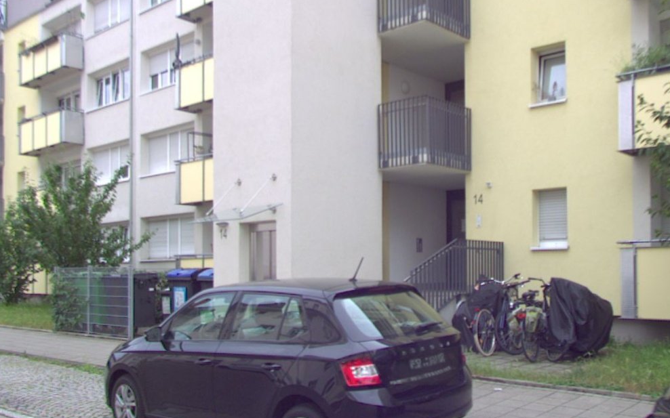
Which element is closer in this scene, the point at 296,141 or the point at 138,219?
the point at 296,141

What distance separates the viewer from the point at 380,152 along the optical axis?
14.0 meters

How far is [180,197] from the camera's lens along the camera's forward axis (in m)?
20.1

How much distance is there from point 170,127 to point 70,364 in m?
12.5

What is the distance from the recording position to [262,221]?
13.2 metres

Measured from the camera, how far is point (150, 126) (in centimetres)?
2285

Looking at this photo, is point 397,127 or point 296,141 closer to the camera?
point 296,141

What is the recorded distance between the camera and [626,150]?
12.2 meters

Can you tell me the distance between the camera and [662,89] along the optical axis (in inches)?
435

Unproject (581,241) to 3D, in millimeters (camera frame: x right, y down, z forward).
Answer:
(4652, 601, 12602)

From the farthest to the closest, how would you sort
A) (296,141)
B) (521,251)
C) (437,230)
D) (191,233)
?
(191,233), (437,230), (521,251), (296,141)

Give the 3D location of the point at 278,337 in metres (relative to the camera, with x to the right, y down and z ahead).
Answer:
(-0.48, 1.06, 5.73)

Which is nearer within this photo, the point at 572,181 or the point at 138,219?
the point at 572,181

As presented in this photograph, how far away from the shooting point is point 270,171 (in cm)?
1253

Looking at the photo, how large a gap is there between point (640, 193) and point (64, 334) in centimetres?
1240

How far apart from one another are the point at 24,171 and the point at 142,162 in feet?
29.8

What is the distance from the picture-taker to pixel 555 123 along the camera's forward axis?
13.1 meters

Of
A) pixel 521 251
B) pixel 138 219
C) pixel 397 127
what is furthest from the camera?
pixel 138 219

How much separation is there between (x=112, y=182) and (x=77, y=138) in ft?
9.61

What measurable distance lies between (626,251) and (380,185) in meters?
4.97

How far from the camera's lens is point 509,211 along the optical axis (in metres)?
13.6

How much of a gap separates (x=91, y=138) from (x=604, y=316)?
20.8 metres

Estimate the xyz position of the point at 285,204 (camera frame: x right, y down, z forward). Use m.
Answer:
(-0.88, -0.07, 12.21)
